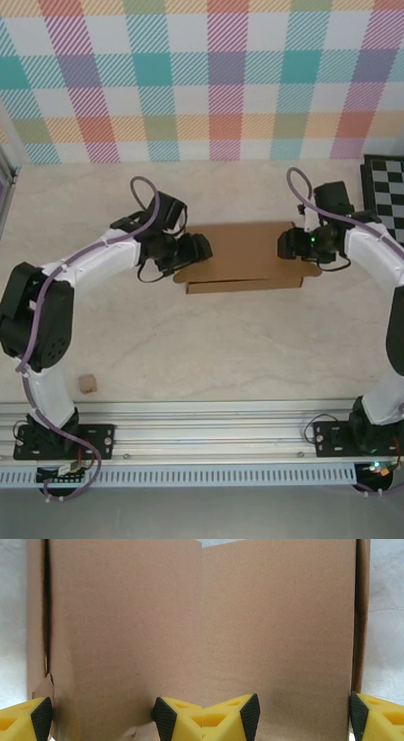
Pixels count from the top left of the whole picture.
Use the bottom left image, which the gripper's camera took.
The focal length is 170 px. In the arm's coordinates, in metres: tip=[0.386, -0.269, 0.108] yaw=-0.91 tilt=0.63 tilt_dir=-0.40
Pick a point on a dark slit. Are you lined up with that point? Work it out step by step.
Dark slit: at (46, 603)
Spot straight below the gripper: (103, 706)
Error right in the picture: about -0.017 m
Error up in the picture: about 0.058 m
Picture right, in the arm's axes = (cos(yaw), sin(yaw)) = (cos(-0.91), sin(-0.91)) = (0.614, -0.790)
Picture up, in the arm's axes = (-sin(yaw), cos(yaw)) = (0.790, 0.614)
Move = error right * picture right + error up * picture up = -0.017 * (0.614, -0.790) + 0.058 * (0.790, 0.614) = (0.035, 0.049) m
Goal = tip + move = (0.386, -0.269) + (0.035, 0.049) = (0.421, -0.220) m
Length of the move = sqrt(0.035^2 + 0.049^2) = 0.060 m
Lined up (within 0.02 m)? 0.060 >= 0.02, so no
